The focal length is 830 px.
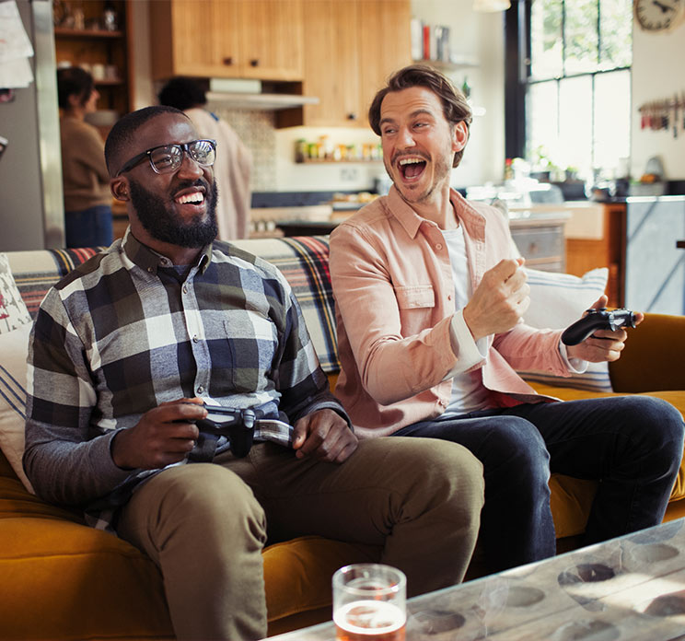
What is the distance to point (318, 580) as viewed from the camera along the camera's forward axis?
136 cm

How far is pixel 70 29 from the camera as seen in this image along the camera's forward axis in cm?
543

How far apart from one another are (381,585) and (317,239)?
4.63ft

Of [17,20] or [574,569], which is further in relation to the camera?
[17,20]

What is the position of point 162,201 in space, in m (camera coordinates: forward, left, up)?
(1.49, 0.32, 0.21)

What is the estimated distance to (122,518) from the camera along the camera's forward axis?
4.38 ft

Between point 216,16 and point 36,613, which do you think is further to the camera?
point 216,16

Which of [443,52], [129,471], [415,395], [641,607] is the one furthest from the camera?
[443,52]

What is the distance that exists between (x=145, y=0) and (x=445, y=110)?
480 centimetres

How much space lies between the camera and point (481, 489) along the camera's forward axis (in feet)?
4.39

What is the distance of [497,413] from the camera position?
5.74ft

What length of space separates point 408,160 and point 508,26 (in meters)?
6.37

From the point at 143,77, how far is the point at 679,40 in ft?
12.8

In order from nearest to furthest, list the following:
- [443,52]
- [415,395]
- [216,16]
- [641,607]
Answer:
[641,607] → [415,395] → [216,16] → [443,52]

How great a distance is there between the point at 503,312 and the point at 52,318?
75cm

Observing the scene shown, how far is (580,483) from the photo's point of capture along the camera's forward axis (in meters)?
1.70

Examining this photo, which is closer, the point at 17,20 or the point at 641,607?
the point at 641,607

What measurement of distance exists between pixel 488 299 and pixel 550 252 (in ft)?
8.58

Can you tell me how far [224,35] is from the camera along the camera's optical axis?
5.85 metres

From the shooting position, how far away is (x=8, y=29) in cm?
284

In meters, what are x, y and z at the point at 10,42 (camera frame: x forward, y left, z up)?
(2.86, 1.14, 0.95)

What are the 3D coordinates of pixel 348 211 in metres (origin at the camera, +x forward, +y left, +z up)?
(5.84, -0.04, 0.77)

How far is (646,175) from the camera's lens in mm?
6133
